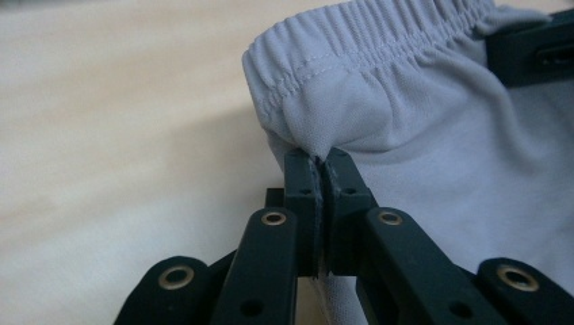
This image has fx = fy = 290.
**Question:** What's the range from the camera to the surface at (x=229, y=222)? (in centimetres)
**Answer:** 16.9cm

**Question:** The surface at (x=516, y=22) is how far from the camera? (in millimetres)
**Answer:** 111mm

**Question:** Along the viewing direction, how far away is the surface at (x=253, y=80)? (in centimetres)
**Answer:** 12.2cm

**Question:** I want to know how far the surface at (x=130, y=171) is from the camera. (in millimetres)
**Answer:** 178mm

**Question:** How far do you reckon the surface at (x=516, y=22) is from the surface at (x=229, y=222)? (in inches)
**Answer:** 6.3in

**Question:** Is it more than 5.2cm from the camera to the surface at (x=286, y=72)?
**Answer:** yes

